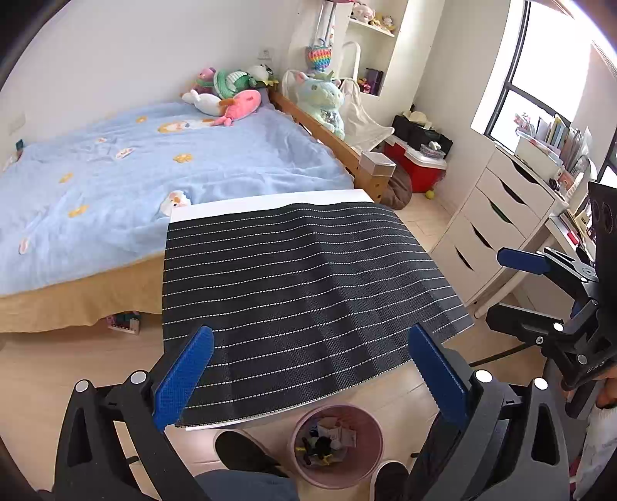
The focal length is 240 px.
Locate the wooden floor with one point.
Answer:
(57,369)

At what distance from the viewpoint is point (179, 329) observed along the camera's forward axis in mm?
233

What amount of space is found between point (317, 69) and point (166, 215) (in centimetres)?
114.8

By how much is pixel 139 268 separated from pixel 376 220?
1.627 feet

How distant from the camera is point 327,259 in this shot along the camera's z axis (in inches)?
13.15

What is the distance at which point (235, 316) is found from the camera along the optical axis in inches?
10.17

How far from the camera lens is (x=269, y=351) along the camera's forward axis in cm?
23.9

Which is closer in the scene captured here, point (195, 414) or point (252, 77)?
point (195, 414)

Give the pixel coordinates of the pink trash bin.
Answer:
(368,469)

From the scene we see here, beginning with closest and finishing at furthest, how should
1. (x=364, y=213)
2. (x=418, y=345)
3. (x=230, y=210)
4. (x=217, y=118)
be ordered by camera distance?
(x=418, y=345) → (x=230, y=210) → (x=364, y=213) → (x=217, y=118)

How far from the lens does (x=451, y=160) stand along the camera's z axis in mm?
1383

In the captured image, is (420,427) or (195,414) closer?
(195,414)

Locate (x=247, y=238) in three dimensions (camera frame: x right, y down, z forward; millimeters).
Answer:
(-94, -34, 341)

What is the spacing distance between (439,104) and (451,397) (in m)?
1.94

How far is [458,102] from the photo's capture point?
1.14m

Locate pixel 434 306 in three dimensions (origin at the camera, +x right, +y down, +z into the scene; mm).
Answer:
(183, 66, 314)

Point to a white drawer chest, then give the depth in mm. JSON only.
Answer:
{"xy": [497, 228], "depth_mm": 746}

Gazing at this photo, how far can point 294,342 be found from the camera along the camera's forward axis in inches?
9.91

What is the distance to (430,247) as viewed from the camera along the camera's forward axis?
47.94 inches

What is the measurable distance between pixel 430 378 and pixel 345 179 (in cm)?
53.4

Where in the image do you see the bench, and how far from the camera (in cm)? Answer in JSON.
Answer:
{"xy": [269, 202], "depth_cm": 40.9}
